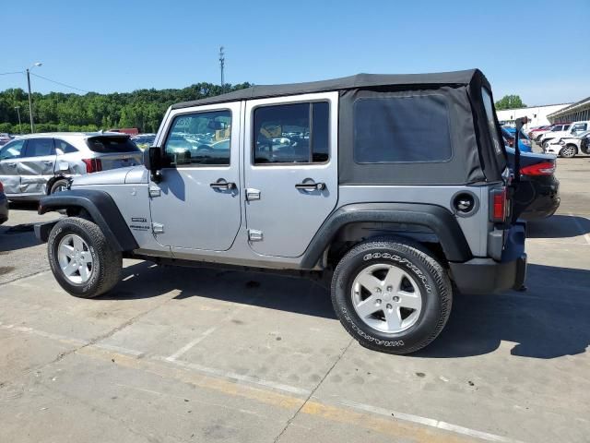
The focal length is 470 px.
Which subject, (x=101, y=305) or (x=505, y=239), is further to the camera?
(x=101, y=305)

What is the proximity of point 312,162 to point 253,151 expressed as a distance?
0.56 meters

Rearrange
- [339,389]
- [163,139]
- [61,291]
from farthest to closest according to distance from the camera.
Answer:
[61,291] → [163,139] → [339,389]

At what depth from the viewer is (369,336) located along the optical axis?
3566 mm

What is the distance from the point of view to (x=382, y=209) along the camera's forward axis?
3.44m

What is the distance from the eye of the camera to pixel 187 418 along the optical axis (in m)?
2.83

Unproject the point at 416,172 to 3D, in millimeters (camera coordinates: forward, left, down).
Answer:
(3379, -873, -355)

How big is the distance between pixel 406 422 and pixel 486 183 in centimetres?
165

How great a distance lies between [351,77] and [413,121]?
62 cm

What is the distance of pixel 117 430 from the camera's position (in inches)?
108

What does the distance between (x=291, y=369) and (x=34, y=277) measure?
4.00 metres

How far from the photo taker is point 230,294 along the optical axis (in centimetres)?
498

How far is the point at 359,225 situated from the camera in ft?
12.0

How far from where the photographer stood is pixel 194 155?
4.27 m

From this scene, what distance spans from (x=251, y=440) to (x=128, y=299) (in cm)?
278

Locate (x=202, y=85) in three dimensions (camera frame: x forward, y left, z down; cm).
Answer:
(7706, 1522, -2234)

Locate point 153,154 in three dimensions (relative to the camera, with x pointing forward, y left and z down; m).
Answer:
(4.24, 1.28, -0.60)

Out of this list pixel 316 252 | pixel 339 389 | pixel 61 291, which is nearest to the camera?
pixel 339 389

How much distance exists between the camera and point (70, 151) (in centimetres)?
982

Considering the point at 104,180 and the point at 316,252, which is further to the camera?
the point at 104,180

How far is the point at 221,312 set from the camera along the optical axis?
4.51m

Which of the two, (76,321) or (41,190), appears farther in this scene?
(41,190)

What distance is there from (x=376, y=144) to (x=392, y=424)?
1932 mm
